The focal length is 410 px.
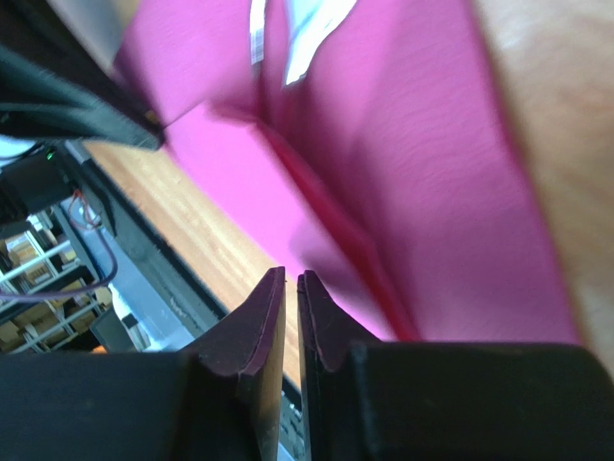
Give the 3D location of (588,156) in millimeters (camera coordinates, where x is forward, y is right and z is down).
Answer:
(78, 53, -14)

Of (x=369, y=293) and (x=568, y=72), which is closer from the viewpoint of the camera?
(x=568, y=72)

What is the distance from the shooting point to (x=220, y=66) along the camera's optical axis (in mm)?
146

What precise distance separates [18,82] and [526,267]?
0.215m

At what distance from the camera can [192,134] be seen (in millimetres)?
186

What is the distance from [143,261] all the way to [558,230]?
0.429 m

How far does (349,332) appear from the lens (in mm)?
87

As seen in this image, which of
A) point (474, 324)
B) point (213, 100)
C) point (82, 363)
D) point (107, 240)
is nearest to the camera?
point (82, 363)

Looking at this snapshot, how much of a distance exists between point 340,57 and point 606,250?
74 mm

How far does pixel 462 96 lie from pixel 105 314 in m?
4.159

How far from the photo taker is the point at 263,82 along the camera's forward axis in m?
0.133

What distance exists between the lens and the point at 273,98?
13.4 centimetres

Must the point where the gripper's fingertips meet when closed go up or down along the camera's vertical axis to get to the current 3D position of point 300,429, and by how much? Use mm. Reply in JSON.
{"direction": "down", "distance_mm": 146}

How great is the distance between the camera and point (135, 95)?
214 millimetres

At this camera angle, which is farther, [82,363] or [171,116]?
[171,116]

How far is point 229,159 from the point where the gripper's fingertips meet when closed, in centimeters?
5.6

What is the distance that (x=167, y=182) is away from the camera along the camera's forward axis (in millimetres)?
267

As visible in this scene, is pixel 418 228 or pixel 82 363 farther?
pixel 418 228

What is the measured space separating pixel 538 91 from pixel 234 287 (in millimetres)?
228

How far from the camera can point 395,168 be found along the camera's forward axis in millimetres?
111

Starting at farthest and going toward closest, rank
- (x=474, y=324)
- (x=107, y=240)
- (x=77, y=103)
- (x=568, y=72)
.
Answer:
(x=107, y=240)
(x=77, y=103)
(x=474, y=324)
(x=568, y=72)

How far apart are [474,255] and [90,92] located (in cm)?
17.6

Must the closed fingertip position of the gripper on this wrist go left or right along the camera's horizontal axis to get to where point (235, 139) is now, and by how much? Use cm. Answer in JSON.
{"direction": "left", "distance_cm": 2.1}

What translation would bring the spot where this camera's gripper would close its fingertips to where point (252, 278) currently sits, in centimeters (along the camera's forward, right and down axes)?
(9.2, -2.6, 1.2)

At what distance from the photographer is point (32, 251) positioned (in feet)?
12.670

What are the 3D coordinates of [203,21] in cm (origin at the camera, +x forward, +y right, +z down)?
(13.9, -3.6, -7.2)

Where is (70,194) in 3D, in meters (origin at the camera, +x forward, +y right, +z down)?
(0.469, -0.277, -0.042)
